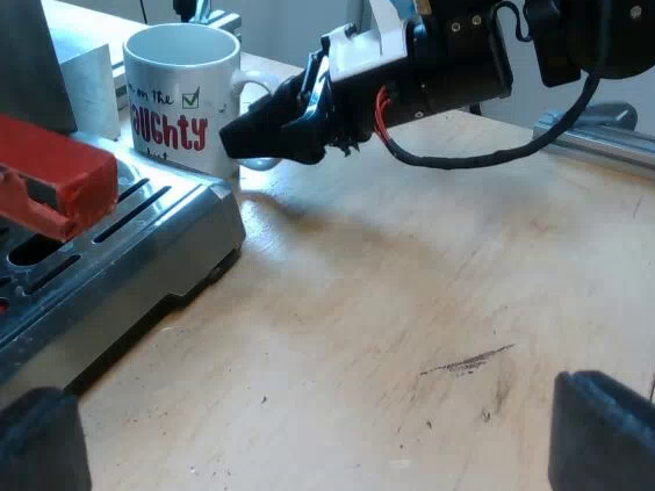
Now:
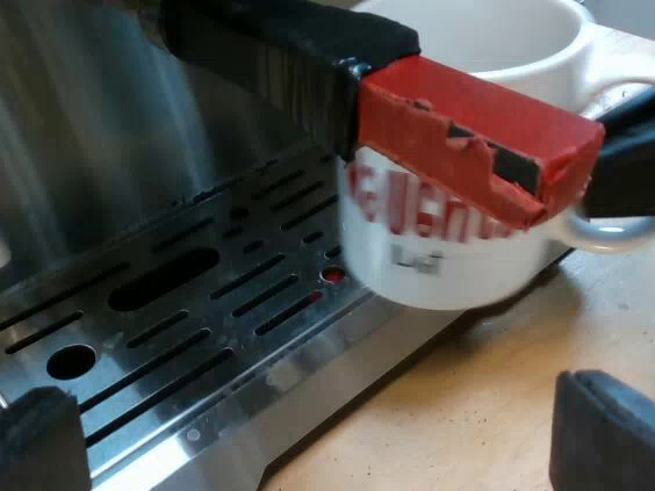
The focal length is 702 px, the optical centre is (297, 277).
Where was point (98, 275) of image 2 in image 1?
out of view
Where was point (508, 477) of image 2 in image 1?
[186, 458]
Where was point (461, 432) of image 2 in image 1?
[145, 428]
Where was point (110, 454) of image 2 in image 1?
out of view
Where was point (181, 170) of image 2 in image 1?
out of view
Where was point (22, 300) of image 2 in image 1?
out of view
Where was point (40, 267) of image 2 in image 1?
out of view
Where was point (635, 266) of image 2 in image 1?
[287, 260]
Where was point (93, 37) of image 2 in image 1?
out of view
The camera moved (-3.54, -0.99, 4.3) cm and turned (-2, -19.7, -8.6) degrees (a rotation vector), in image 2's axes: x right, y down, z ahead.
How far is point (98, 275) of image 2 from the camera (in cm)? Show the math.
Match in image 1: out of view, so can't triangulate
Depth by eye ≈ 32.2 cm
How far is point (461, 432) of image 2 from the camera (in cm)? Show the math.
Match in image 1: (145, 428)
Lens distortion: small
Without the rotation = (145, 428) rotated by (2, 19.7, 8.6) degrees = (370, 394)
Disparity in x = 370 − 461 = -91 px
Pixels from centre = 370 − 297 = 73 px
Depth = (focal length × move right − pixels from centre × move ahead) ÷ disparity = (702 × (-3.54) − 73 × 4.3) ÷ (-91) = (-2485.08 − 313.9) ÷ (-91) = -2798.98 ÷ (-91) = 30.8 cm
